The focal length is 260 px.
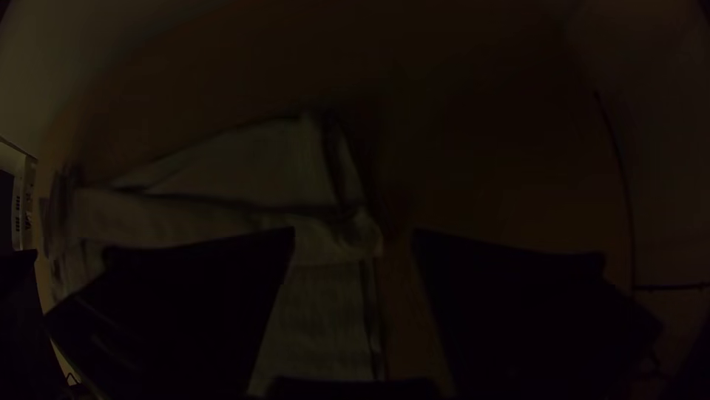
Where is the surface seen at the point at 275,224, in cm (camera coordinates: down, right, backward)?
(4.1, -5.8, -18.1)

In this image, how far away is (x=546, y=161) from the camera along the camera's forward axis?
18.2 cm

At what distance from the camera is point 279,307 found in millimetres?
167

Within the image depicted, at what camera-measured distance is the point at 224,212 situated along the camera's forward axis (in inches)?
7.35

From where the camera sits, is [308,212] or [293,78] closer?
[308,212]

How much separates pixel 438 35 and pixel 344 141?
15.2 cm

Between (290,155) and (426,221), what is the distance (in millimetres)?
116

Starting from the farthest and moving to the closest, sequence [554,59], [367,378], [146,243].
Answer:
1. [554,59]
2. [146,243]
3. [367,378]

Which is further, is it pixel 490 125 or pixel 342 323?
pixel 490 125

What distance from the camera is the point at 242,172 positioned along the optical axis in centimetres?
19.6

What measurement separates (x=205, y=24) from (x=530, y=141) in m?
0.410

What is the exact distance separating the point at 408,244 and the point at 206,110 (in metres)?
0.222

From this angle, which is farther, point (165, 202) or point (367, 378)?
point (165, 202)

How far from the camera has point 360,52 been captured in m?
0.224

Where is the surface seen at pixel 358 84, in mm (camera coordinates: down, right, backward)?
(-74, 4, -214)

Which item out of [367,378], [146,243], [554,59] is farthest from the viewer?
[554,59]

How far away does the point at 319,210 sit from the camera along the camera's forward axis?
182mm

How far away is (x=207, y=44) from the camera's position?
248mm

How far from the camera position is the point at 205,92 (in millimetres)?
226

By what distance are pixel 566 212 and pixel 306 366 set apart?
25.7 cm

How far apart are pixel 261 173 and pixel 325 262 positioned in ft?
0.283

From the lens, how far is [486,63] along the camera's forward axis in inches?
8.42

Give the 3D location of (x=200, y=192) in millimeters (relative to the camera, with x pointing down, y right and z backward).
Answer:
(21, -133, -191)
